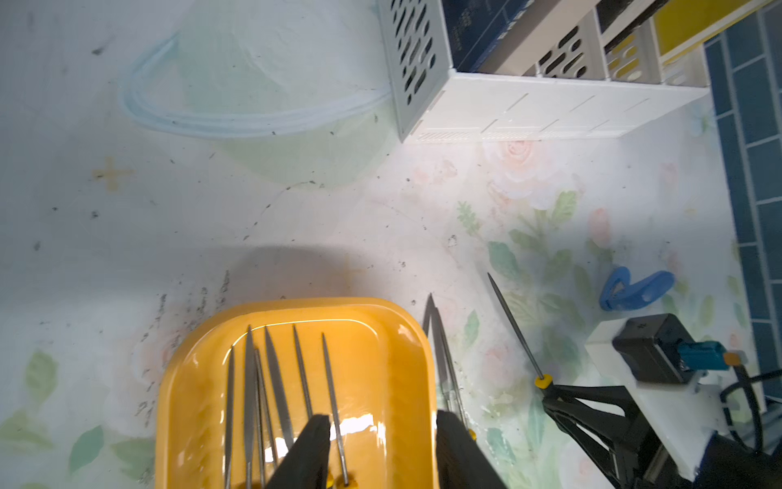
the storage box at (381, 369) distance along gripper axis: 11.9 cm
